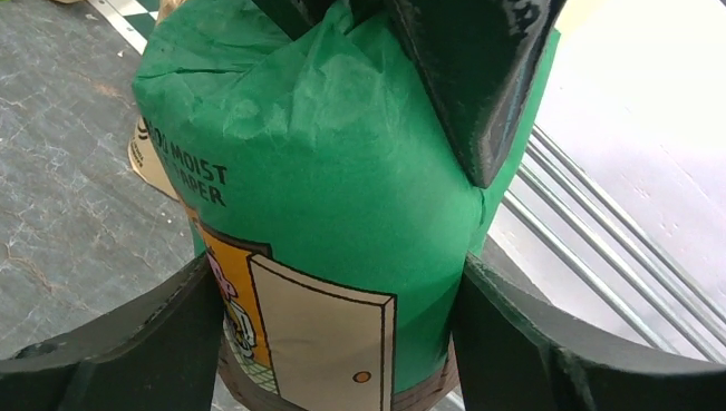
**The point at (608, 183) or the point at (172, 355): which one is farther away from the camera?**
the point at (608, 183)

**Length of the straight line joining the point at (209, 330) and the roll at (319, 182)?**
about 0.057 m

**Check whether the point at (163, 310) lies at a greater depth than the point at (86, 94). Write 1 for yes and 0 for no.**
0

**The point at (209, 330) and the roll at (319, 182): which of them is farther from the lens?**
the point at (209, 330)

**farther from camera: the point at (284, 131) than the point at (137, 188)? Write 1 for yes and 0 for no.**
0

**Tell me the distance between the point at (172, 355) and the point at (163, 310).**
about 0.009 m

